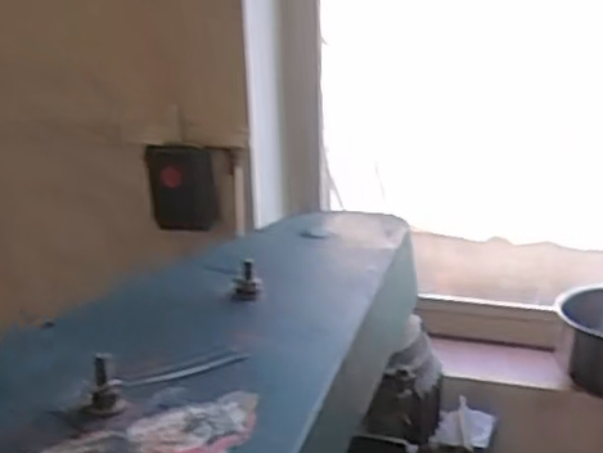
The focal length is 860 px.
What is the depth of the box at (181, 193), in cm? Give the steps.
Opposite edges: (181, 144), (181, 231)
Actual size ≈ 11.0 cm
Size in pixels = 231 − 144 = 87 px
Distance = focal length × actual size ÷ size in pixels = 860 × 11.0 ÷ 87 = 108.7 cm
